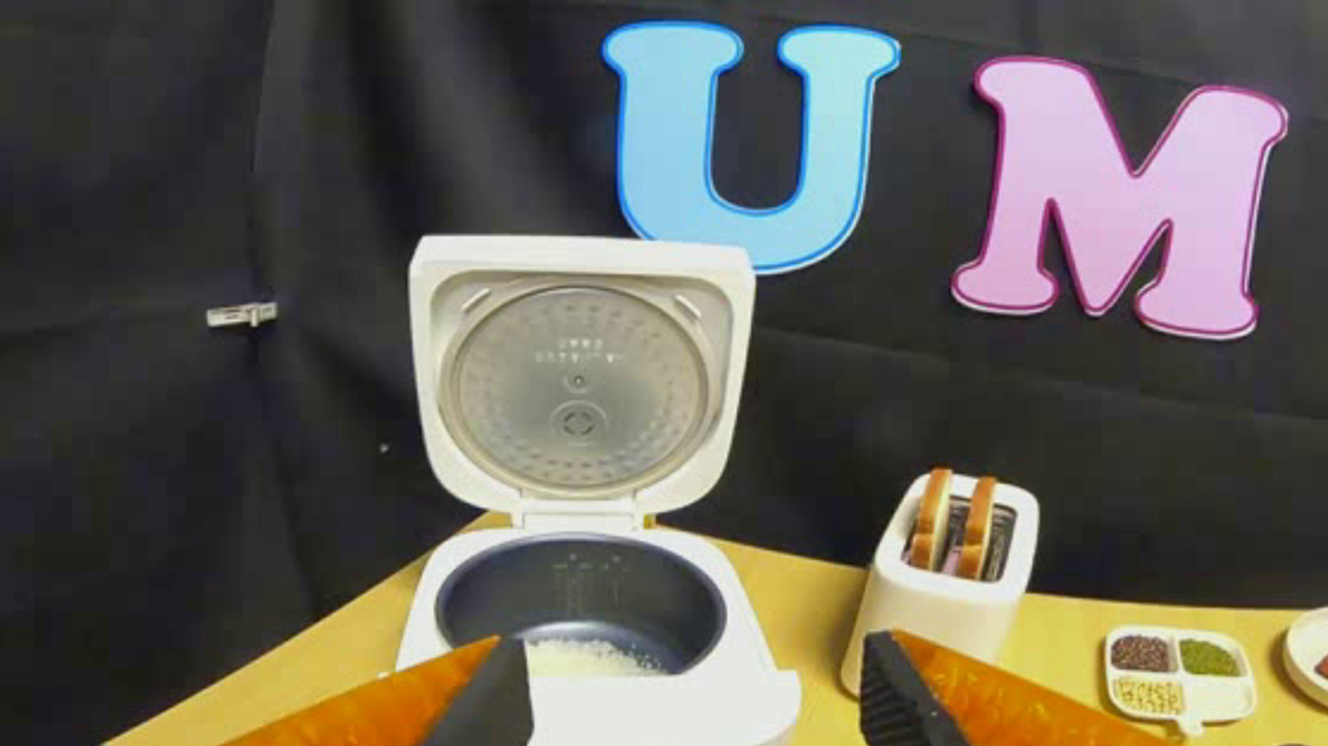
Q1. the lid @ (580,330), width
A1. ~23.9 centimeters.

